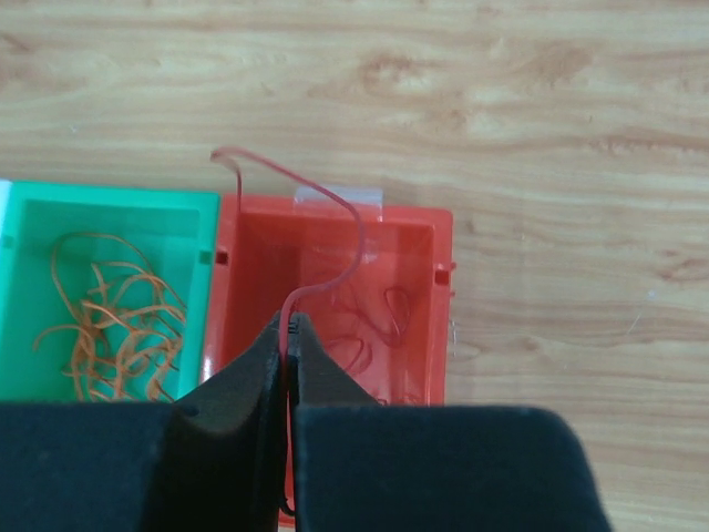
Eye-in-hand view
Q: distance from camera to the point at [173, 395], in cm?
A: About 30.2 centimeters
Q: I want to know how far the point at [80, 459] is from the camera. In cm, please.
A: About 3.0 centimeters
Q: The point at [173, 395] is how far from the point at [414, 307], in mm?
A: About 166 millimeters
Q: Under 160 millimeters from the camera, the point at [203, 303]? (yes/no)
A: No
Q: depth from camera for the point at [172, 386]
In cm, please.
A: About 30.2 centimeters
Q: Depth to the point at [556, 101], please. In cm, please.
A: About 33.4 centimeters
